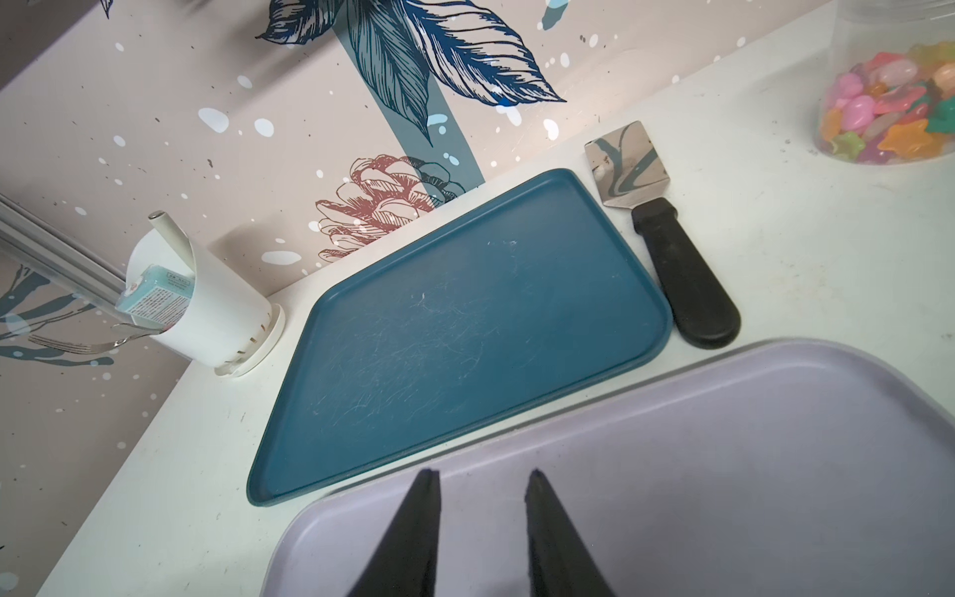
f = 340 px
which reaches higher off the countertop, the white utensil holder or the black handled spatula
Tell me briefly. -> The white utensil holder is taller.
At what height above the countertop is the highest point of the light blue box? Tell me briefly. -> Its top is 15.2 centimeters up.
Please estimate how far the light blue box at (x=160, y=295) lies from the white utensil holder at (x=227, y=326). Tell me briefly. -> approx 7.6 centimeters
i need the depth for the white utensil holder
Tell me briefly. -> 42.8 centimeters, roughly.
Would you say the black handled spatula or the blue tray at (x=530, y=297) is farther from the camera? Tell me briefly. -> Farther: the black handled spatula
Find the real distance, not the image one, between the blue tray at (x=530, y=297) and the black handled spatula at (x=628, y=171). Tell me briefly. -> Best guess: 17.1 centimeters.
